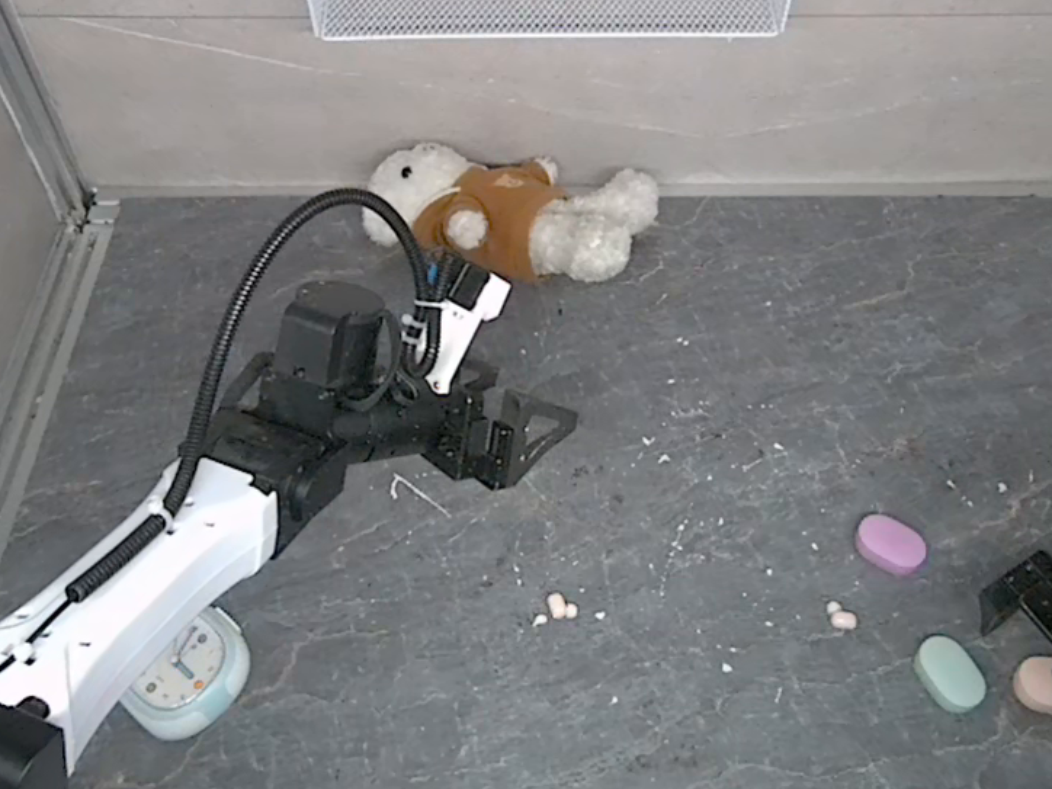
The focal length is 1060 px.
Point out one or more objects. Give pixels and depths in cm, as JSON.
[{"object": "purple earbud case", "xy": [885, 541], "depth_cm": 93.4}, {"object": "mint green earbud case", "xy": [945, 670], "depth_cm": 86.1}, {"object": "white teddy bear brown hoodie", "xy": [515, 218], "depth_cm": 108.3}, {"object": "mint alarm clock", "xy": [188, 692], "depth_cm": 84.3}]
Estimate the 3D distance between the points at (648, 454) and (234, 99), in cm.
58.5
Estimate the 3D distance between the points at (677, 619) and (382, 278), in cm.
48.0
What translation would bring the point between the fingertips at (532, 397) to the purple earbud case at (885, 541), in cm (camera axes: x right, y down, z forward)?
31.2, 14.0, 12.0
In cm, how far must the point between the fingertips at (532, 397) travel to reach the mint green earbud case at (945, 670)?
40.8
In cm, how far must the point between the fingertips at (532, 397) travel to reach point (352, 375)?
18.9
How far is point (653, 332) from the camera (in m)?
1.111
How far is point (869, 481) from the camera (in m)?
0.999
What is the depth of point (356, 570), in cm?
93.9
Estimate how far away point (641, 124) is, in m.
1.202
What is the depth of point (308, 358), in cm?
64.5
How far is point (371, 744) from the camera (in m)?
0.845
